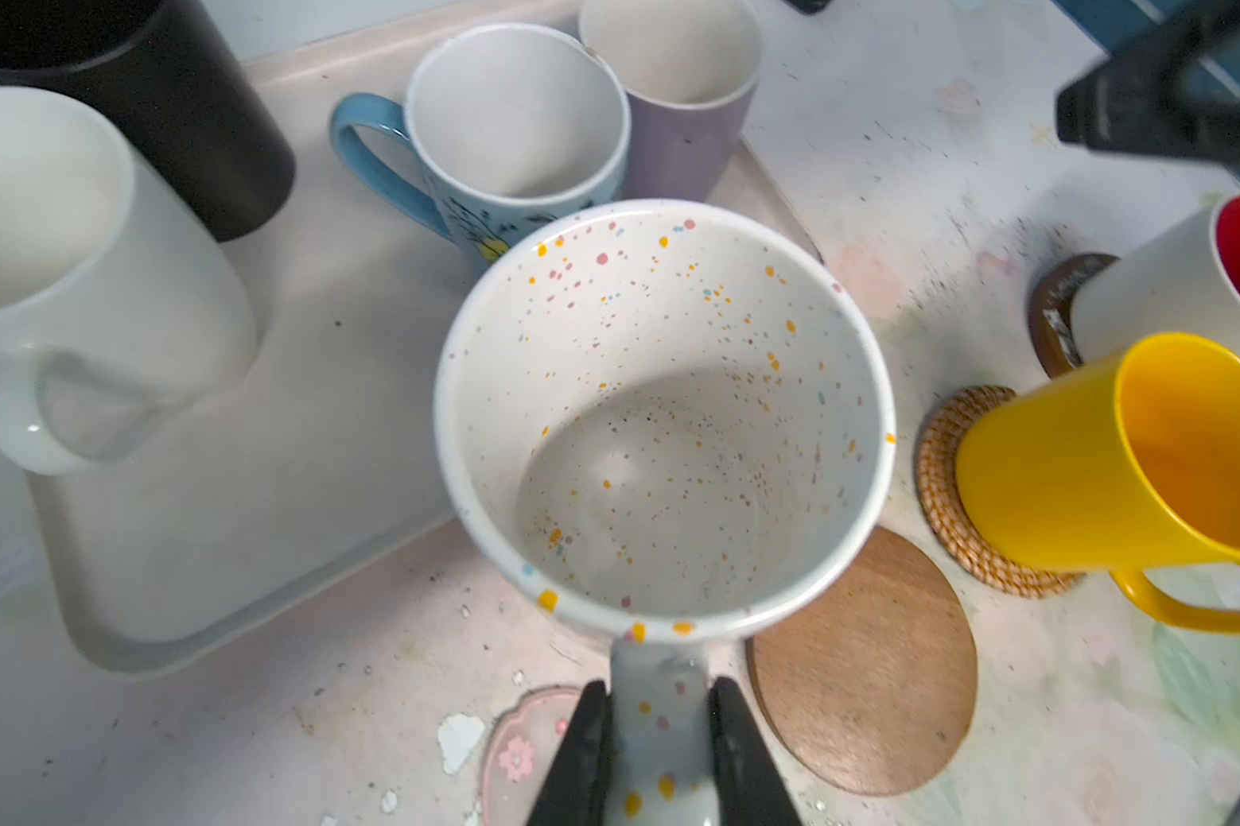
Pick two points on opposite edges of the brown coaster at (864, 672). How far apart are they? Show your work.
Real span ≈ 10.4 cm
Edge pixels: (791, 752), (959, 604)
Span in pixels = √((959 - 791)² + (752 - 604)²) = 224 px
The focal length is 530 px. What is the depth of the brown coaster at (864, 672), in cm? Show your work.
Depth = focal length × real span / span in pixels = 530 × 10.4 / 224 = 24.6 cm
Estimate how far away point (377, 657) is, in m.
0.23
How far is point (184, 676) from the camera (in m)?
0.21
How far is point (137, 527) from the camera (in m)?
0.23
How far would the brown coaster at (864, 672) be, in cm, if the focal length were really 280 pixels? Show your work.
Depth = focal length × real span / span in pixels = 280 × 10.4 / 224 = 13.0 cm
